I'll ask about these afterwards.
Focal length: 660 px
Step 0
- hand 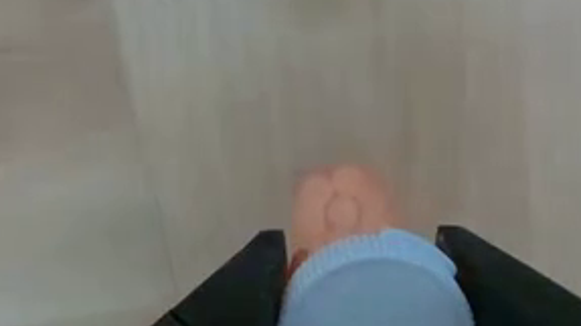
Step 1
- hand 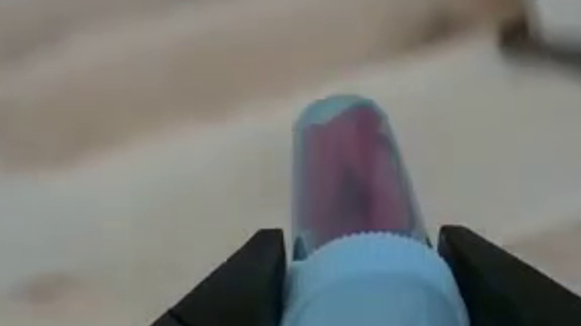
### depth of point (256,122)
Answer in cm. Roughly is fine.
27 cm

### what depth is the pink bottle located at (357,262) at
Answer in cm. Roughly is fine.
8 cm

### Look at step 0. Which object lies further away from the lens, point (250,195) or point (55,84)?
point (55,84)

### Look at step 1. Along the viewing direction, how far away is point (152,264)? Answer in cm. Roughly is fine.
28 cm

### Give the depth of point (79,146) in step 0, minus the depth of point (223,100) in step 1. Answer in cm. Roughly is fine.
-7 cm

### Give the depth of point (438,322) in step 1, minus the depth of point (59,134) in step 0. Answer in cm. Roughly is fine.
-11 cm

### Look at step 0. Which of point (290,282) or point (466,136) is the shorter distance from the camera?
point (290,282)

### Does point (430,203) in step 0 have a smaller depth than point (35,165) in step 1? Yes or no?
yes

